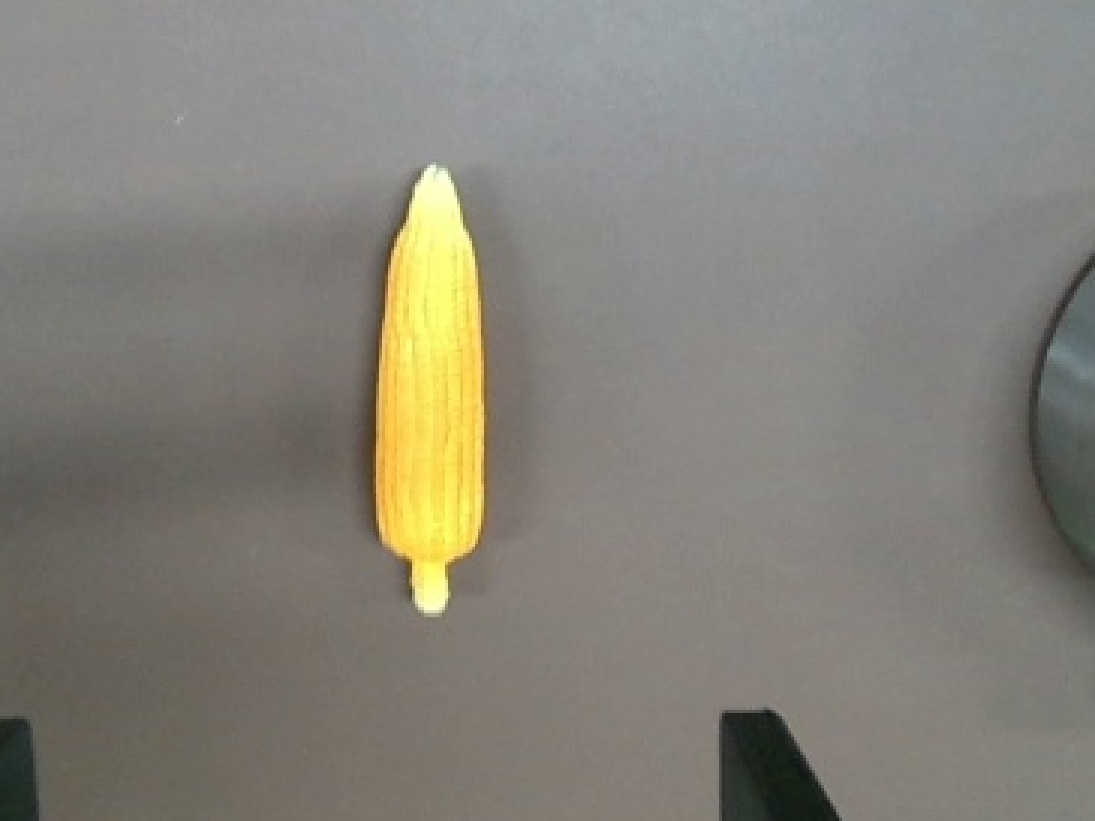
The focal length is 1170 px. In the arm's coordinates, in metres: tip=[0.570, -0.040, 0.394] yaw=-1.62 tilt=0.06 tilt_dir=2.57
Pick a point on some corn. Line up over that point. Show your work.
Corn: at (434, 329)
Spot straight below the gripper: (450, 306)
Gap right in the image ≈ -0.008 m
Gap up in the image ≈ -0.009 m
Image right, in the arm's axes = (cos(yaw), sin(yaw)) = (cos(-1.62), sin(-1.62)) = (-0.049, -0.999)
Image up, in the arm's axes = (-sin(yaw), cos(yaw)) = (0.999, -0.049)
Move = gap right * image right + gap up * image up = -0.008 * (-0.049, -0.999) + (-0.009) * (0.999, -0.049) = (-0.009, 0.008) m
Target = tip + move = (0.570, -0.040) + (-0.009, 0.008) = (0.561, -0.032) m
Distance to move = sqrt((-0.009)^2 + 0.008^2) = 0.012 m
Lined up to begin with (within 0.02 m)? 0.012 < 0.02, so yes
